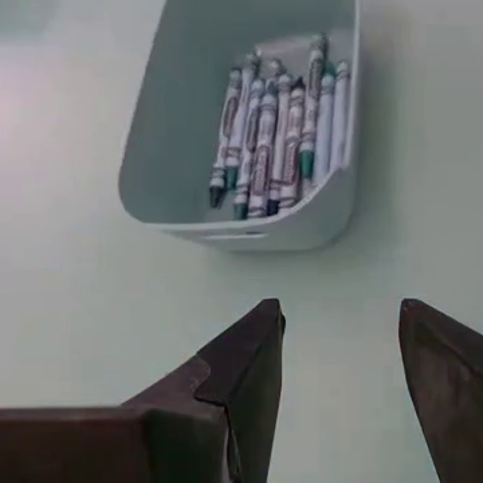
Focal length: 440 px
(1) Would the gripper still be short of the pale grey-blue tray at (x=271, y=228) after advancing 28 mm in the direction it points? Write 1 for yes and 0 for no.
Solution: 1
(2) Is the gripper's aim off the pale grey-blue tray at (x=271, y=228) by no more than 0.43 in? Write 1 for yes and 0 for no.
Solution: 0
